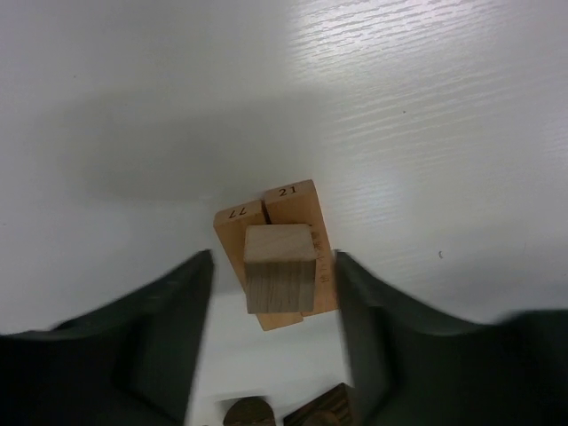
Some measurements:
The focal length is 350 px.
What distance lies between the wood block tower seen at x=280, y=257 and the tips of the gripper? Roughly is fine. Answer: ~1 centimetre.
